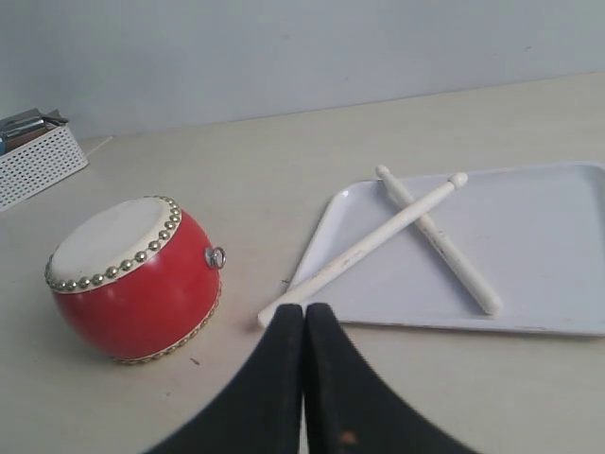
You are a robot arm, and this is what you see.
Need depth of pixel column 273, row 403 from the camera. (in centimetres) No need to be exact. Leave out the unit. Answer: 7
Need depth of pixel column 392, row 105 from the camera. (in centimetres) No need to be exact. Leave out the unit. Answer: 69
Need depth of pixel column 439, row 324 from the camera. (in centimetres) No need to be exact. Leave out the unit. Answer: 33
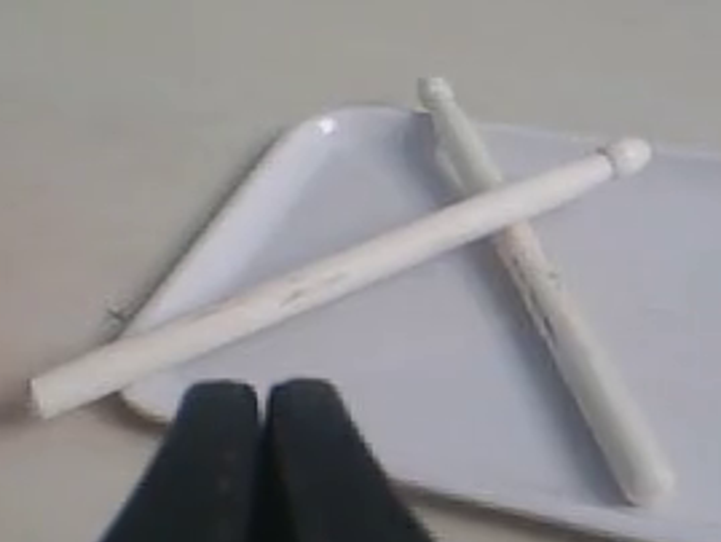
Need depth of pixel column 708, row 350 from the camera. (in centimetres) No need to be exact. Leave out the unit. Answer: 43
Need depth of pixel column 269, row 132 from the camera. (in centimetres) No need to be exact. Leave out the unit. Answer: 56
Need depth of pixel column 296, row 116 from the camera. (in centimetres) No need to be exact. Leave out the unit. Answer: 57
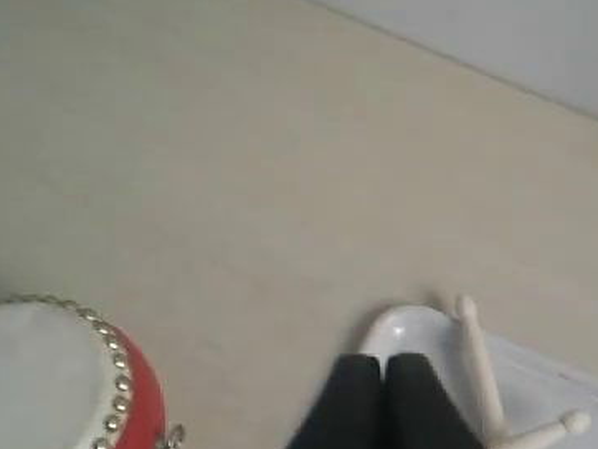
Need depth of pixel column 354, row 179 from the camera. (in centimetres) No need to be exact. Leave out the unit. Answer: 63
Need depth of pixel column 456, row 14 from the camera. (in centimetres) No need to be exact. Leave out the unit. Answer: 65
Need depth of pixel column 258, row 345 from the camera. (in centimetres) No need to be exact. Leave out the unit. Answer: 56
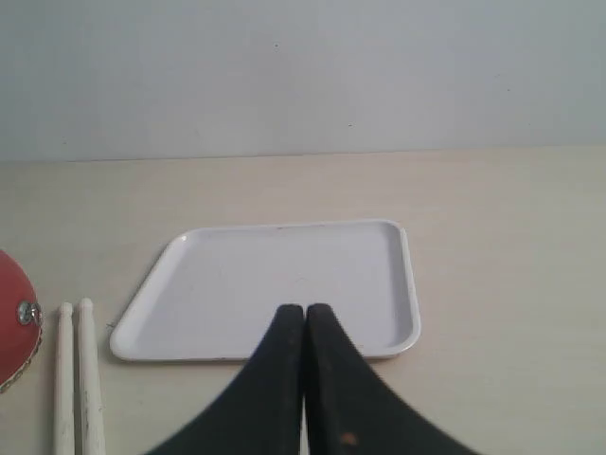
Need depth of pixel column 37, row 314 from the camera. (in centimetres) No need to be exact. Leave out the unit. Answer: 42
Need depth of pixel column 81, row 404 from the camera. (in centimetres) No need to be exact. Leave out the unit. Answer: 36
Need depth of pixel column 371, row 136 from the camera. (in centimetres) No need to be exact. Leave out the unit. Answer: 69
